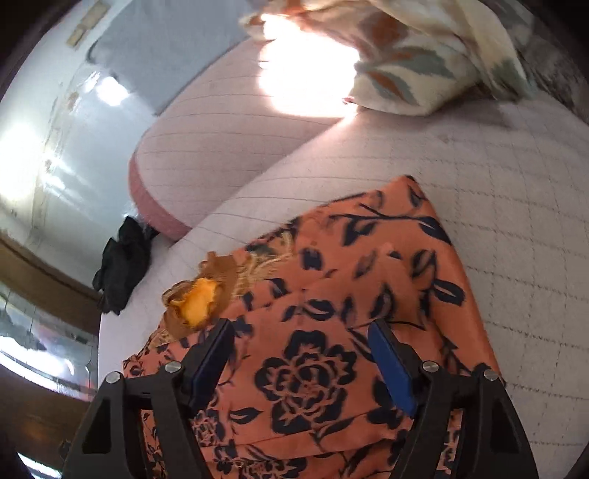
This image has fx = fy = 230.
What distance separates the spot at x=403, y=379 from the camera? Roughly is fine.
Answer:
7 cm
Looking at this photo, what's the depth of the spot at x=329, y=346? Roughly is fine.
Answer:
14 cm
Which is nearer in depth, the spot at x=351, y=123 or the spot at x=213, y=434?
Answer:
the spot at x=213, y=434
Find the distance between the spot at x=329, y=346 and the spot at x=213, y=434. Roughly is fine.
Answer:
14 cm
